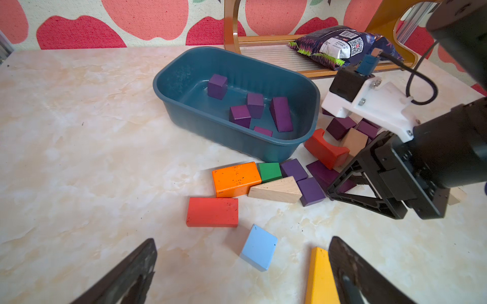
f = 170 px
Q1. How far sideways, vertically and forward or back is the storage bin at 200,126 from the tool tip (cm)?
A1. It needs 5.9 cm to the left, 0.2 cm up and 17.6 cm forward.

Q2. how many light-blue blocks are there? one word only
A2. one

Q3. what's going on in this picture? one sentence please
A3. a robot gripper is near a bunch of colorful toy blocks on a light surface, next to a dark teal bin with some purple blocks inside.

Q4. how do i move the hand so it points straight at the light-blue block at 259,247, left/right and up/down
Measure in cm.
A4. Translate 1.9 cm to the right and 7.3 cm down.

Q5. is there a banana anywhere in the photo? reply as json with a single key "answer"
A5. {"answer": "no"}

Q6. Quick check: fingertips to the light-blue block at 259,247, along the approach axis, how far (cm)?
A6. 4.9 cm from the fingertips.

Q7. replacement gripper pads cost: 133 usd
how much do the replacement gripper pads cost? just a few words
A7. 133 usd

